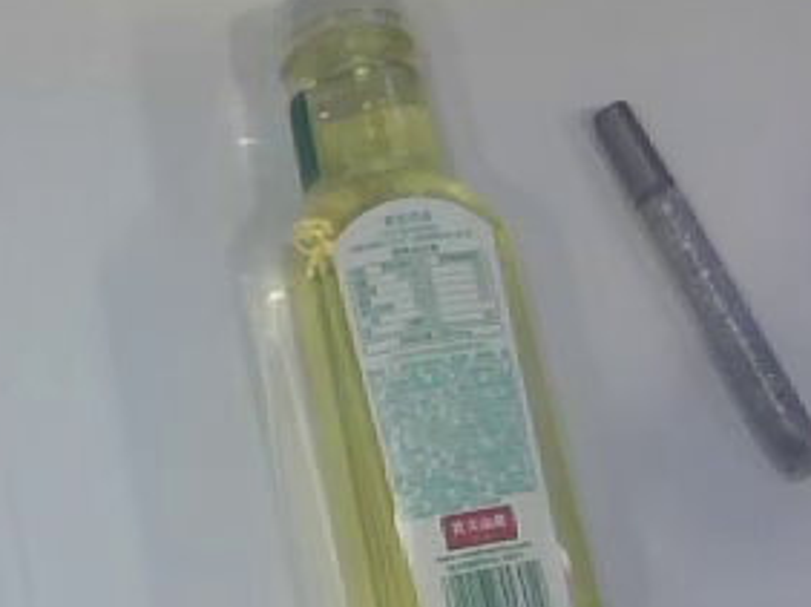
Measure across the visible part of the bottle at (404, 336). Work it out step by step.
True size ≈ 6.1 cm
Endpoints: (304, 361), (527, 307)
Apparent size = sqrt((527 - 304)^2 + (361 - 307)^2) = 229 px
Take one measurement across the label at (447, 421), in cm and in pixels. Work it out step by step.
True size ≈ 3.9 cm
Endpoints: (380, 437), (528, 404)
Apparent size = sqrt((528 - 380)^2 + (437 - 404)^2) = 152 px
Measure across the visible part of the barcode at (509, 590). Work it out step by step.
True size ≈ 2.6 cm
Endpoints: (446, 601), (548, 585)
Apparent size = sqrt((548 - 446)^2 + (601 - 585)^2) = 103 px
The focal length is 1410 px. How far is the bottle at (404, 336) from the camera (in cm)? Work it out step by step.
Depth = focal length * true size / apparent size = 1410 * 6.1 / 229 = 37.6 cm
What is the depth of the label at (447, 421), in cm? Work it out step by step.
Depth = focal length * true size / apparent size = 1410 * 3.9 / 152 = 36.2 cm
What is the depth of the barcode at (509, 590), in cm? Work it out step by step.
Depth = focal length * true size / apparent size = 1410 * 2.6 / 103 = 35.6 cm
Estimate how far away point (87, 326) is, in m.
0.414
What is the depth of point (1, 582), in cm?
39.2
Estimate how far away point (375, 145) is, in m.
0.392
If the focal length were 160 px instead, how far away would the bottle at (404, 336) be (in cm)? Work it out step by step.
Depth = focal length * true size / apparent size = 160 * 6.1 / 229 = 4.3 cm
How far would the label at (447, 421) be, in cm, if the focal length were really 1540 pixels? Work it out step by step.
Depth = focal length * true size / apparent size = 1540 * 3.9 / 152 = 39.5 cm
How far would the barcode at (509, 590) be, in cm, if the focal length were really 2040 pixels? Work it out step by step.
Depth = focal length * true size / apparent size = 2040 * 2.6 / 103 = 51.5 cm
